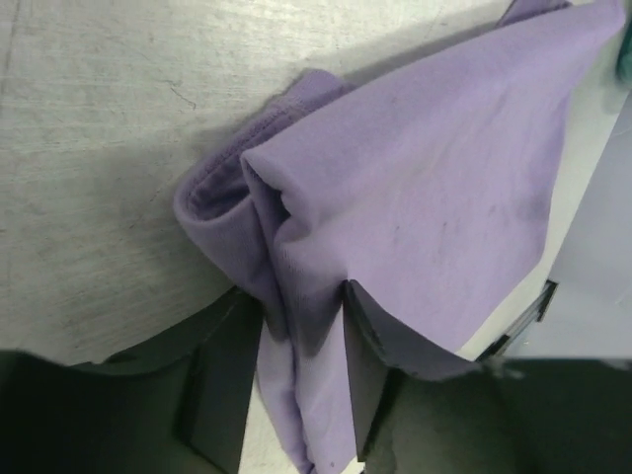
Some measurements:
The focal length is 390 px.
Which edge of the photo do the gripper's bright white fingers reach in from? The gripper's fingers are black rather than white, and they reach in from the bottom edge.
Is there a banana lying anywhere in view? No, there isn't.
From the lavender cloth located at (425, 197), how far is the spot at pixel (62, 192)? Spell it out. Fourteen centimetres.
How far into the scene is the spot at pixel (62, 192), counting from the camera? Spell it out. Nine centimetres.
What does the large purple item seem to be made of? It seems to be made of soft fabric.
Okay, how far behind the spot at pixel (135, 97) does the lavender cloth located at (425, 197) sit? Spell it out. Nine centimetres.
